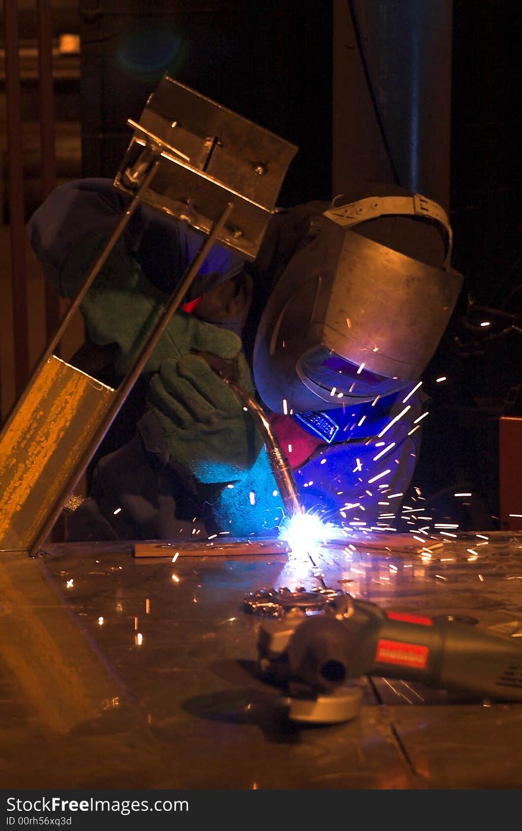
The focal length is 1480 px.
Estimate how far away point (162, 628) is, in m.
1.417
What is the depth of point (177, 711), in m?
1.247
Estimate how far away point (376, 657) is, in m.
1.231
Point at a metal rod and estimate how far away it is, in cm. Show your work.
Location: (134, 368)
Endpoints: (35, 554), (231, 202)
Apparent size = √((231 - 35)² + (554 - 202)²) = 403 px
Real size ≈ 45.1 cm
Distance from the camera = focal length × real size / apparent size = 1480 × 45.1 / 403 = 165.6 cm
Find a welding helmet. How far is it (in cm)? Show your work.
Location: (357, 305)
Endpoints: (276, 411), (434, 202)
Apparent size = √((434 - 276)² + (411 - 202)²) = 262 px
Real size ≈ 32.3 cm
Distance from the camera = focal length × real size / apparent size = 1480 × 32.3 / 262 = 182.5 cm
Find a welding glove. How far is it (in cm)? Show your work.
Location: (137, 311)
Endpoints: (66, 267), (233, 357)
Apparent size = √((233 - 66)² + (357 - 267)²) = 190 px
Real size ≈ 23.4 cm
Distance from the camera = focal length × real size / apparent size = 1480 × 23.4 / 190 = 182.3 cm
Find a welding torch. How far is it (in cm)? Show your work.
Location: (266, 430)
Endpoints: (209, 352), (301, 512)
Apparent size = √((301 - 209)² + (512 - 352)²) = 185 px
Real size ≈ 22.2 cm
Distance from the camera = focal length × real size / apparent size = 1480 × 22.2 / 185 = 177.6 cm
